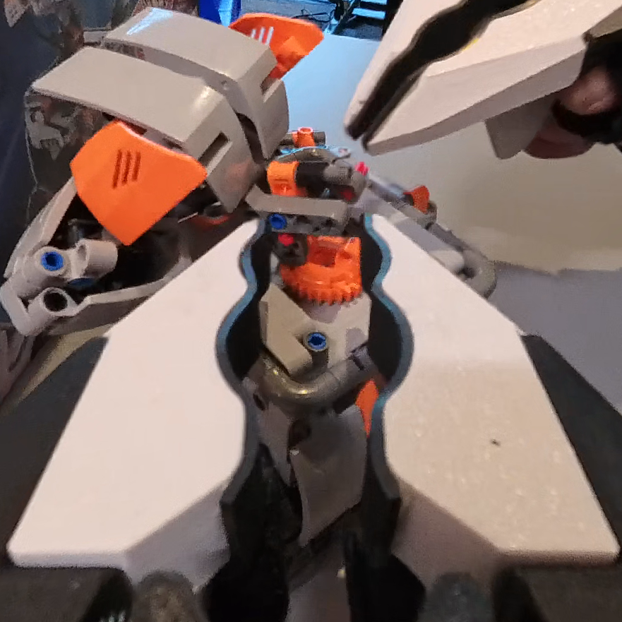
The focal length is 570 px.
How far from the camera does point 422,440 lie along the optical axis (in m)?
0.077

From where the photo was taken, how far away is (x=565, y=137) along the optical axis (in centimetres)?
23.2

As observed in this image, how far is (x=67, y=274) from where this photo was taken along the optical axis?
0.469 feet

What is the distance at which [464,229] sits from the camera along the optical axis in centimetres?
37.7

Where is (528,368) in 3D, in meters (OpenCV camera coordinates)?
(0.034, 0.008, 0.087)

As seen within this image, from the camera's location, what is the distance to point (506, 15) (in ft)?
0.516

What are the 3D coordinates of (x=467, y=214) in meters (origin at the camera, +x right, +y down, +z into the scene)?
(0.111, -0.068, 0.388)

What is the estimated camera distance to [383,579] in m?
0.215

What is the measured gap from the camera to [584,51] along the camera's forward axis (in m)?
0.151

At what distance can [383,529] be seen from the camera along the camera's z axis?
0.076 metres

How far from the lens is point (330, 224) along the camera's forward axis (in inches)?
5.92

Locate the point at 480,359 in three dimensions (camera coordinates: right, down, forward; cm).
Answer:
(2.7, 0.7, 8.9)
